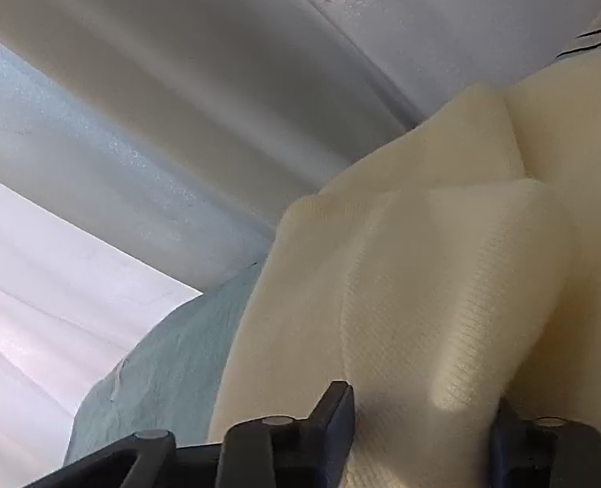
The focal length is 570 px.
Q: Is point <204, 270> in excess of 40 cm from the lens?
A: Yes
B: No
A: A: Yes
Q: Checking: how far is point <225, 130> from my camera right now?
A: 28.1 cm
B: 41.5 cm
A: B: 41.5 cm
Q: Give me the range from the camera to point <127, 94>.
A: 206.8 cm
B: 68.9 cm
C: 119.3 cm
D: 39.8 cm
A: D: 39.8 cm
Q: How far from the camera would you say point <547, 29> is?
A: 13.8 cm
B: 22.0 cm
C: 55.7 cm
D: 35.0 cm
A: D: 35.0 cm
Q: Work out how far point <431, 14> is from the camera's viewpoint.
A: 36.5 cm
B: 22.9 cm
C: 58.1 cm
A: A: 36.5 cm
Q: How far away does point <340, 98> sit from the point where this was shot?
A: 145.5 cm
B: 41.1 cm
C: 95.5 cm
D: 62.7 cm
A: B: 41.1 cm
